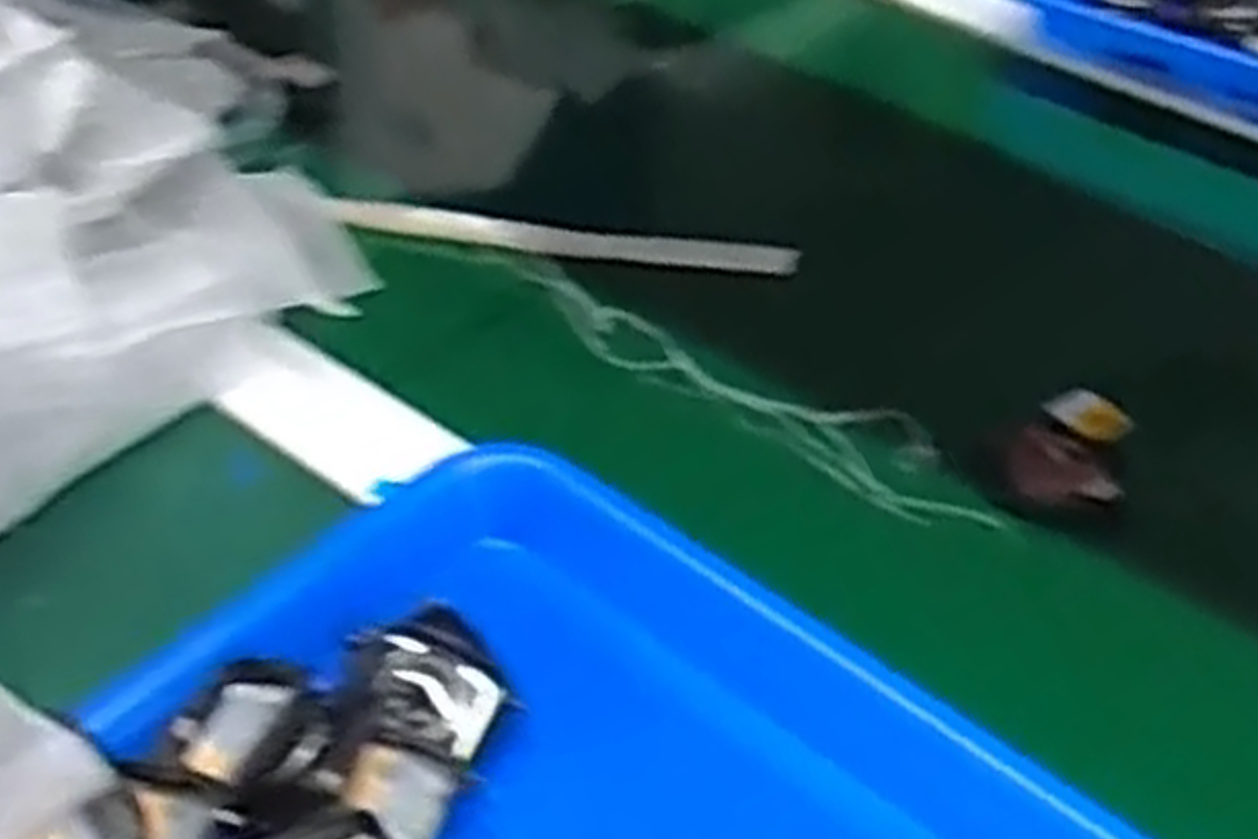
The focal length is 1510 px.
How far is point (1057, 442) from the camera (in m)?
0.51
